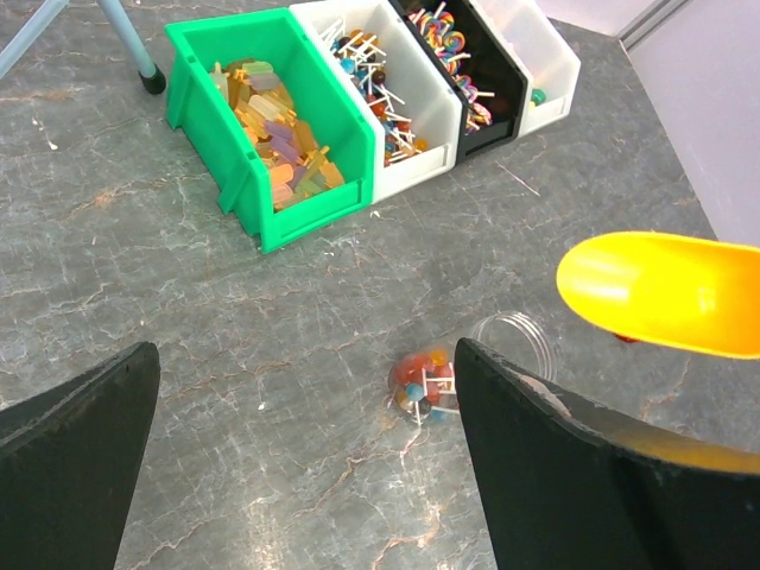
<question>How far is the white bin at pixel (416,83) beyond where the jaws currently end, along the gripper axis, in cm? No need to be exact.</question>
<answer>About 40 centimeters along the axis.</answer>
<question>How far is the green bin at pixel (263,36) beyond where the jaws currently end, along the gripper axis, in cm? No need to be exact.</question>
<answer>About 36 centimeters along the axis.</answer>
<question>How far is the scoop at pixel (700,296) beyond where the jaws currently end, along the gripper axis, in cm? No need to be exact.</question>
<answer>About 9 centimeters along the axis.</answer>
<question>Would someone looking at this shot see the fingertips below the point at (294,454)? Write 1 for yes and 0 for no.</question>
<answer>0.</answer>
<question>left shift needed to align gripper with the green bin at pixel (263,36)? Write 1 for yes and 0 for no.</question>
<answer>1</answer>
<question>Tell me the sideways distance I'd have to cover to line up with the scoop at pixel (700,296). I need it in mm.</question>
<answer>Roughly 218 millimeters to the right.</answer>
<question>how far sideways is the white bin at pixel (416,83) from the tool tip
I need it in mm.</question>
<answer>That's 109 millimeters to the right.</answer>
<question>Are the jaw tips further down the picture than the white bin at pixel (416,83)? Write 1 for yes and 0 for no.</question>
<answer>1.</answer>
